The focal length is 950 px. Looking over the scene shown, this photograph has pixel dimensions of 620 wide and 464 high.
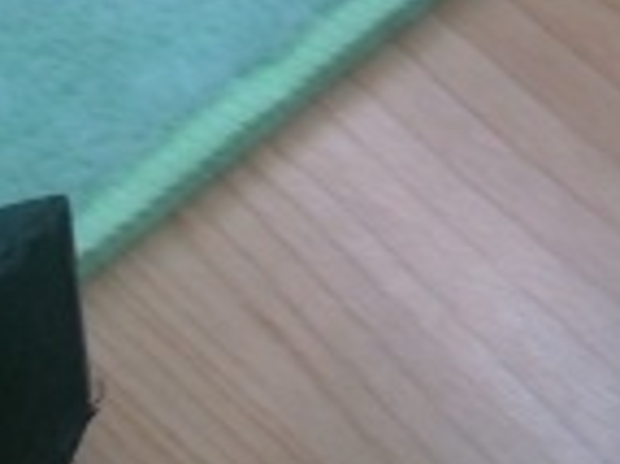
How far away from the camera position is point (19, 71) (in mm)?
147

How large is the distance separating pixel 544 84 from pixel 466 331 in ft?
0.14

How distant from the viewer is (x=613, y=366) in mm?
127

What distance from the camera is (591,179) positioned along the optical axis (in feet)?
0.45

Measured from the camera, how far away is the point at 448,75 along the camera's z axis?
14.7cm

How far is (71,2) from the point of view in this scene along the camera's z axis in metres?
0.15

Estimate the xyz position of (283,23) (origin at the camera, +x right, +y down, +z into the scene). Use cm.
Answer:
(-0.4, -3.3, 14.8)

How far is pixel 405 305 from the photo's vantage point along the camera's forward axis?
13.4 centimetres

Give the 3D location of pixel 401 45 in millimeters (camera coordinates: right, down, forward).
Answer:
(15, -30, 150)

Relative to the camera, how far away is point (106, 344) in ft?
0.45

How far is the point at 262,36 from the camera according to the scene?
14.7 centimetres

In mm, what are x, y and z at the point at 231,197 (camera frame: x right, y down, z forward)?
(-11, -5, 143)

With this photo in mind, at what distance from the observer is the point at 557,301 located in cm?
13.2

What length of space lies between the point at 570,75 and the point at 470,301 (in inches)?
1.60

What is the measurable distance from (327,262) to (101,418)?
0.04m

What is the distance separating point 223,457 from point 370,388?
0.071 ft

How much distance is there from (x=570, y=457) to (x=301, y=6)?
79 millimetres

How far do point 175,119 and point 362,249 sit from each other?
3.4 centimetres
